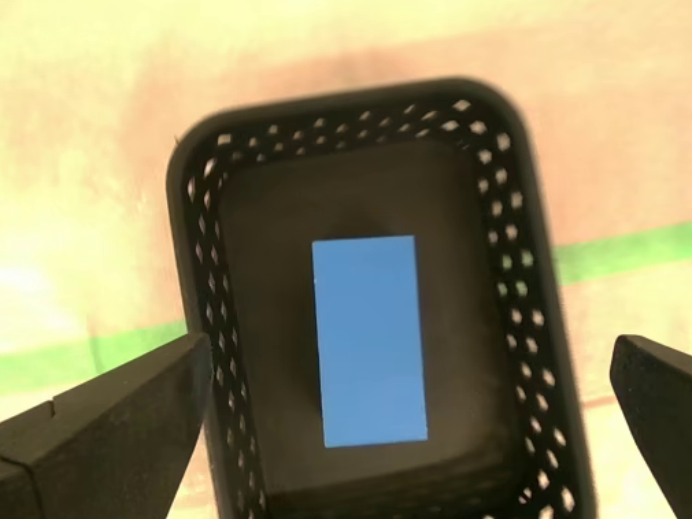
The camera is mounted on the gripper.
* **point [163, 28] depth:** 25.2 centimetres
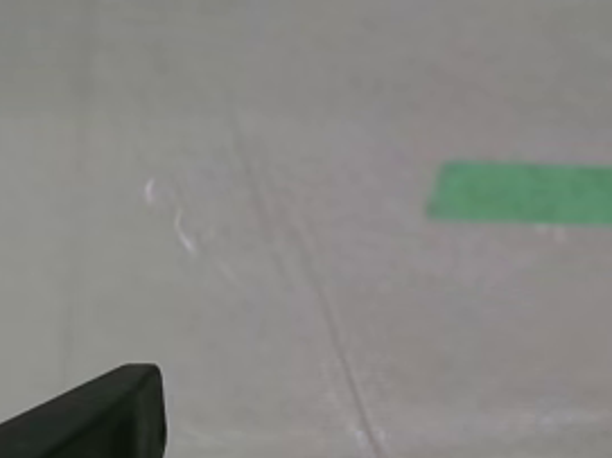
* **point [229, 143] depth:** 28.1 centimetres
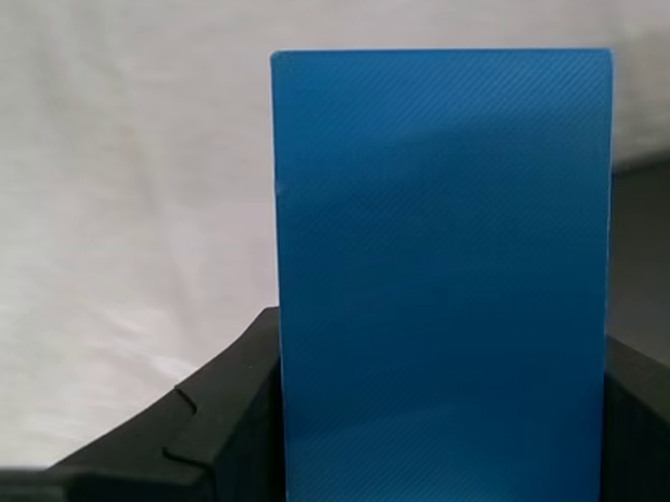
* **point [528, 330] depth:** 7.6 centimetres
